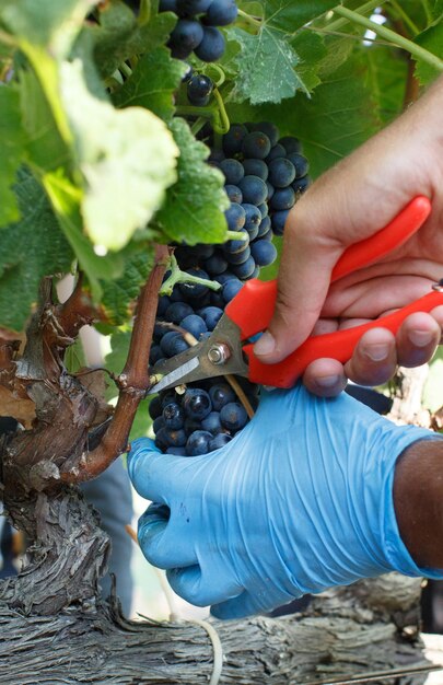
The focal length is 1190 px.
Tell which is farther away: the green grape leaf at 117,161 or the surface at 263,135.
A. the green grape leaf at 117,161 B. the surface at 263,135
B

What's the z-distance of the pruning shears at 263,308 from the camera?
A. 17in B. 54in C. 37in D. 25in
D

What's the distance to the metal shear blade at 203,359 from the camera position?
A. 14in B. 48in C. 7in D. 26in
D

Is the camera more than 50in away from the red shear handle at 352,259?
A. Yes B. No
B

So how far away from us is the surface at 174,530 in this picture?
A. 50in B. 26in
B

